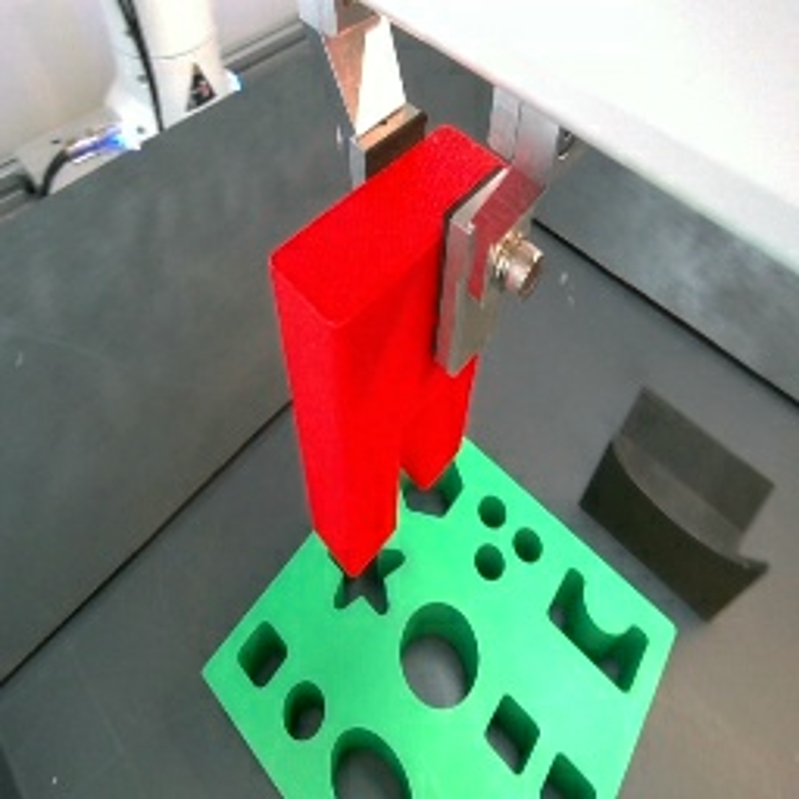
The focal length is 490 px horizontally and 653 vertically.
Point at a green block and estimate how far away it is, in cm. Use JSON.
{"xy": [610, 722], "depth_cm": 30.7}
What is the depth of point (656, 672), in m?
0.321
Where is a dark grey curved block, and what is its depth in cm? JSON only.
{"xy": [678, 497], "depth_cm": 43.1}
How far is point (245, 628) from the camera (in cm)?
32.9
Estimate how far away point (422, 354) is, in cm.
14.3
